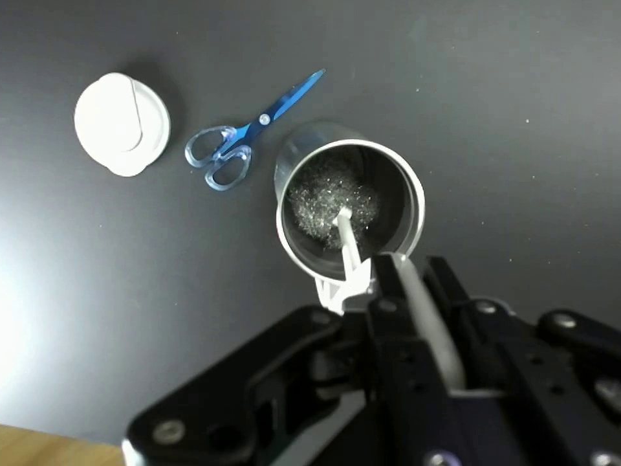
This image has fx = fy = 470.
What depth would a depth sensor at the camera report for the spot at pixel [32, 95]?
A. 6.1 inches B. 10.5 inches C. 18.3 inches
C
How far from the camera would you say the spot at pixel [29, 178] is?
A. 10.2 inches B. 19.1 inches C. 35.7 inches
B
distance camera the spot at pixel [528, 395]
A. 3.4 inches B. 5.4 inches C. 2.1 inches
A
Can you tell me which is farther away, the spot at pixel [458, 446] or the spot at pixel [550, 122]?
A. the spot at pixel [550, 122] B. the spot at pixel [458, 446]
A
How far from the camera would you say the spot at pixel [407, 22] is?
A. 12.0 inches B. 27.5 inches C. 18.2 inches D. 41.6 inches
C
